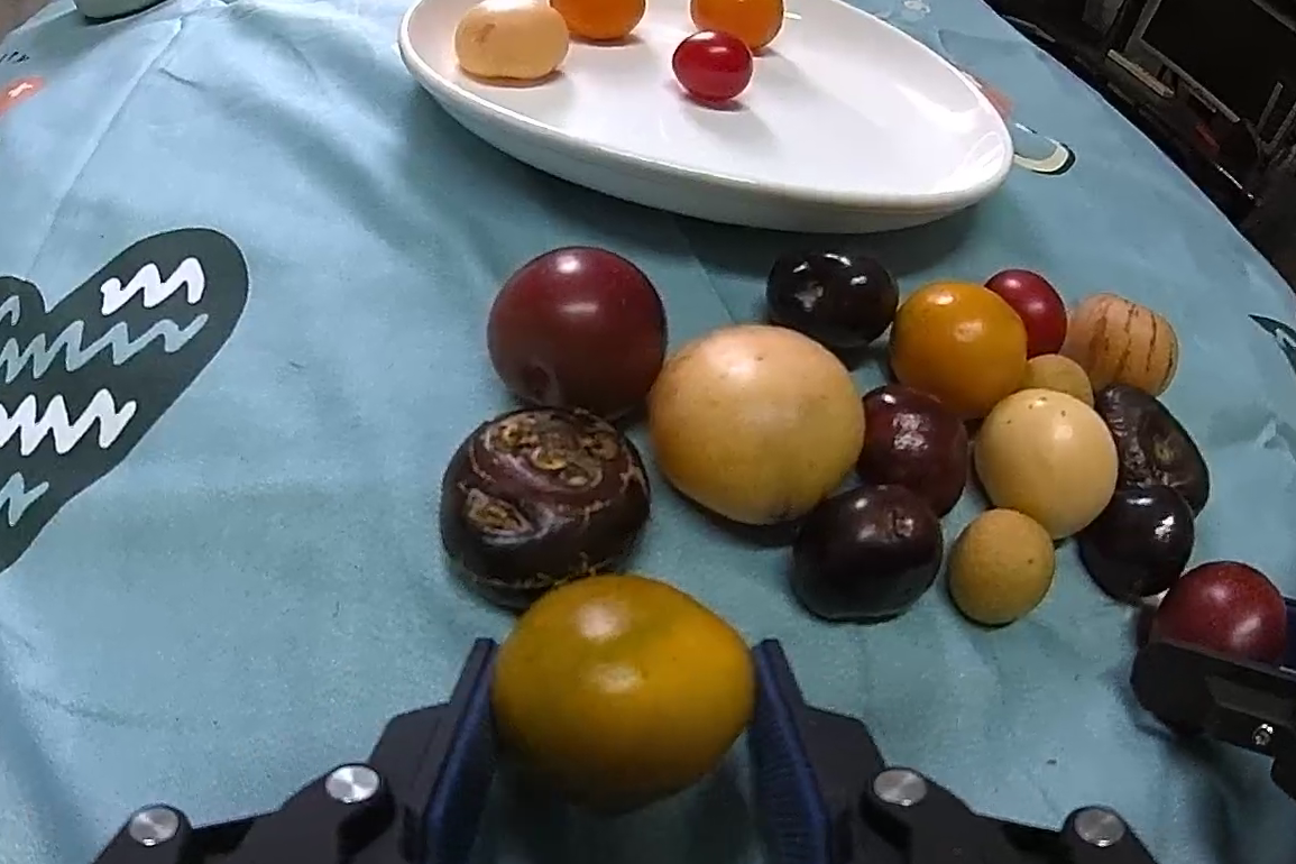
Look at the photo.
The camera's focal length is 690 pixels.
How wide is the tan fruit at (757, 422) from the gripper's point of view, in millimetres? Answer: 43 millimetres
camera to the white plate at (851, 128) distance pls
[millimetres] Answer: 258 millimetres
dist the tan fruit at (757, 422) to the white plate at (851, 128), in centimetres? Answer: 20.3 centimetres
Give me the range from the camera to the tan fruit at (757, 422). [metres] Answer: 0.130 metres
